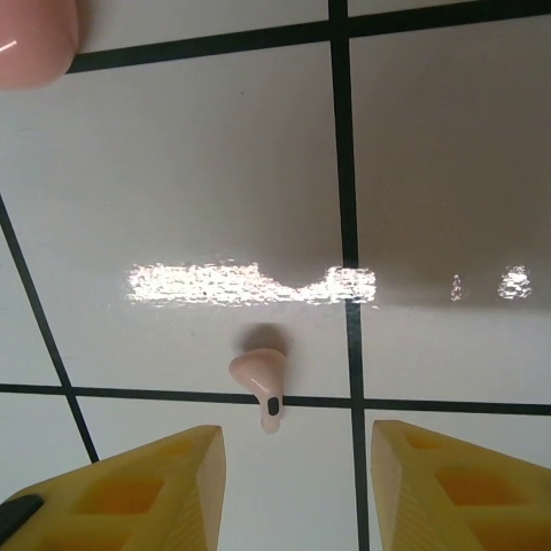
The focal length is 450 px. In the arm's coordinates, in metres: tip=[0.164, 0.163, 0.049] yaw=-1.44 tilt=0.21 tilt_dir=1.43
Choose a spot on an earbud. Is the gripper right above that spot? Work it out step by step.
Earbud: at (257, 370)
Going straight down, the gripper lands at: (323, 345)
Offset right in the picture ~ -0.017 m
Offset up in the picture ~ -0.004 m
Picture right, in the arm's axes = (cos(yaw), sin(yaw)) = (cos(-1.44), sin(-1.44)) = (0.130, -0.991)
Picture up, in the arm's axes = (-sin(yaw), cos(yaw)) = (0.991, 0.130)
Move = offset right * picture right + offset up * picture up = -0.017 * (0.130, -0.991) + (-0.004) * (0.991, 0.130) = (-0.006, 0.016) m
New position = tip + move = (0.164, 0.163) + (-0.006, 0.016) = (0.158, 0.179) m
Length of the move = sqrt((-0.006)**2 + 0.016**2) = 0.017 m
Lined up (within 0.02 m)? 0.017 < 0.02, so yes
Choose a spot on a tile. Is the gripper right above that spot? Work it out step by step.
Tile: at (155, 180)
Going straight down, the gripper lands at: (323, 345)
Offset right in the picture ~ -0.043 m
Offset up in the picture ~ 0.047 m
Picture right, in the arm's axes = (cos(yaw), sin(yaw)) = (cos(-1.44), sin(-1.44)) = (0.130, -0.991)
Picture up, in the arm's axes = (-sin(yaw), cos(yaw)) = (0.991, 0.130)
Move = offset right * picture right + offset up * picture up = -0.043 * (0.130, -0.991) + 0.047 * (0.991, 0.130) = (0.041, 0.049) m
New position = tip + move = (0.164, 0.163) + (0.041, 0.049) = (0.205, 0.212) m
Length of the move = sqrt(0.041**2 + 0.049**2) = 0.064 m
Lined up (within 0.02 m)? 0.064 >= 0.02, so no
